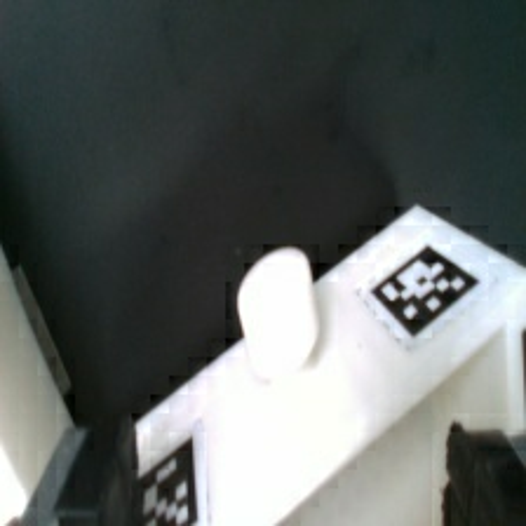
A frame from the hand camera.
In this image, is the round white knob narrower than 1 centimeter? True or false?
False
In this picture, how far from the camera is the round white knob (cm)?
9.5
